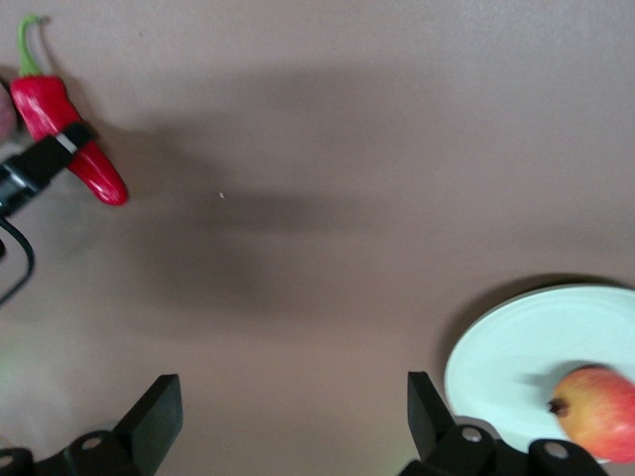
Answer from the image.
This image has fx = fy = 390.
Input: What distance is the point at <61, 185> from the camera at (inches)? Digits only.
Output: 16.0
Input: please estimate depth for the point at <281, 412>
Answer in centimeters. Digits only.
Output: 49.8
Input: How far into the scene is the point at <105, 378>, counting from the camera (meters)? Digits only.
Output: 0.546
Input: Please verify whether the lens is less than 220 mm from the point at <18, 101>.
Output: no
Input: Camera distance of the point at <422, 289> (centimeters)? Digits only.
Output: 37.0
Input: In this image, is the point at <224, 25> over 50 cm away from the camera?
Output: no
